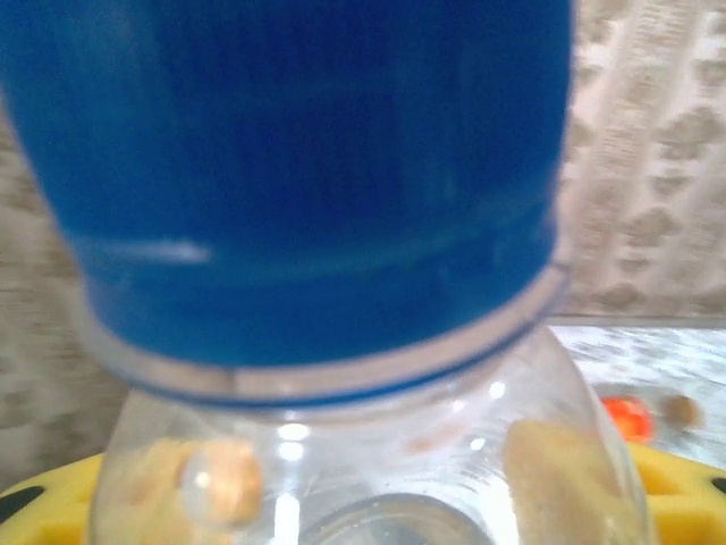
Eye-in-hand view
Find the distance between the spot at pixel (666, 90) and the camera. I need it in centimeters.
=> roughly 46.8cm
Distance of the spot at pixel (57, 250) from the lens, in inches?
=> roughly 17.2in
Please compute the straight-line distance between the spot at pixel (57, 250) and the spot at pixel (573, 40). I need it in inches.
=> roughly 21.9in
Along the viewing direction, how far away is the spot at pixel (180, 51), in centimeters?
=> roughly 16.9cm
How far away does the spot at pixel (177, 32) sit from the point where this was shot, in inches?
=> roughly 6.6in
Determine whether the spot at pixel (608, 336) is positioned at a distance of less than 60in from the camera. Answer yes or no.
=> yes
